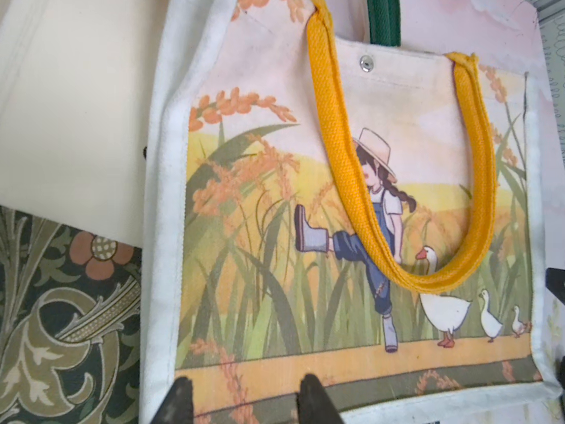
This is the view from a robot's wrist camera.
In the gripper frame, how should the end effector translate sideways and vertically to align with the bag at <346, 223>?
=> 0.063 metres right; 0.021 metres down
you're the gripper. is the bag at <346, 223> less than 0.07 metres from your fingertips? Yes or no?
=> no
